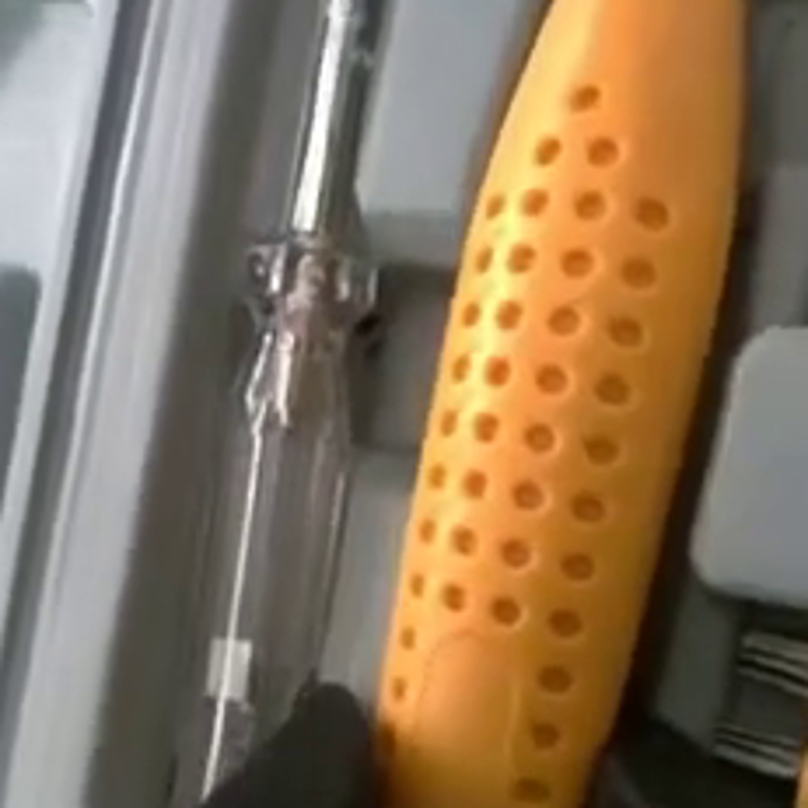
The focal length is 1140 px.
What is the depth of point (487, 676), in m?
0.082
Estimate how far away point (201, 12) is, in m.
0.093
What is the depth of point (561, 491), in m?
0.080
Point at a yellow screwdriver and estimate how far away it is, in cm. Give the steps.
Pixel: (589, 292)
Edge pixels: (413, 509), (652, 560)
Size in the image = sqrt((652 - 413)**2 + (560 - 509)**2) = 244 px
Real size ~ 1.8 cm
Depth = focal length * real size / size in the image = 1140 * 1.8 / 244 = 8.4 cm
